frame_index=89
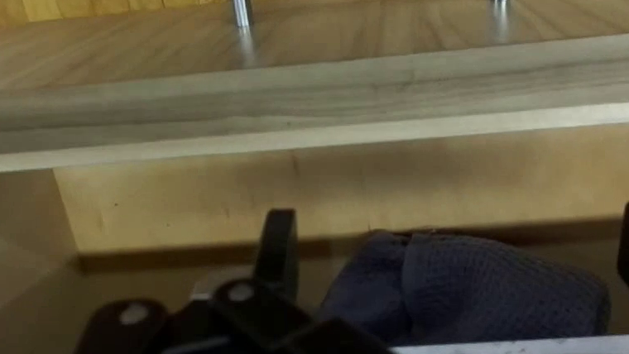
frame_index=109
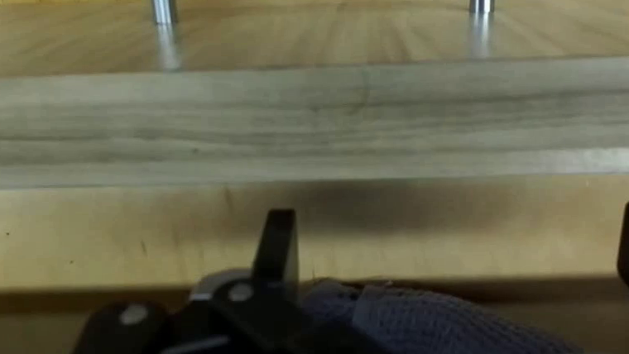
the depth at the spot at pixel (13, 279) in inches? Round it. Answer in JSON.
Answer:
{"estimate_in": 11}
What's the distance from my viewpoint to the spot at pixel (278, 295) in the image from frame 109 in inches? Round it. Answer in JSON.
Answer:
{"estimate_in": 5}
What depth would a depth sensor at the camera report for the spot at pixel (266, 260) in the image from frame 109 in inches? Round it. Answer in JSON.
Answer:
{"estimate_in": 5}
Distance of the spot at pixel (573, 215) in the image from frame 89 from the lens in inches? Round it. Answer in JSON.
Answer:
{"estimate_in": 12}
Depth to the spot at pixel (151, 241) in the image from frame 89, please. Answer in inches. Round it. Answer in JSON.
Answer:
{"estimate_in": 13}
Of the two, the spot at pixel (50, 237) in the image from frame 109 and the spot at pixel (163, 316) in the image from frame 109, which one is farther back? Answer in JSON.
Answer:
{"estimate": "spot at pixel (50, 237) in the image from frame 109"}
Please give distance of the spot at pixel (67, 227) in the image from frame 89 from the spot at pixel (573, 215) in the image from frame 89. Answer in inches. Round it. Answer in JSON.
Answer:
{"estimate_in": 11}
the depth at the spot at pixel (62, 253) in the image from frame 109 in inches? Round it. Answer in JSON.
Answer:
{"estimate_in": 11}
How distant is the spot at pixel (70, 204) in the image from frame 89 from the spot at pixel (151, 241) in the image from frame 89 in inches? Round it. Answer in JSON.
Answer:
{"estimate_in": 2}
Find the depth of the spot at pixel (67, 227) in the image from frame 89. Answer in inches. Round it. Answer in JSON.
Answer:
{"estimate_in": 13}
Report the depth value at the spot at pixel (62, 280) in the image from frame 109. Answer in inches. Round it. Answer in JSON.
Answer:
{"estimate_in": 11}
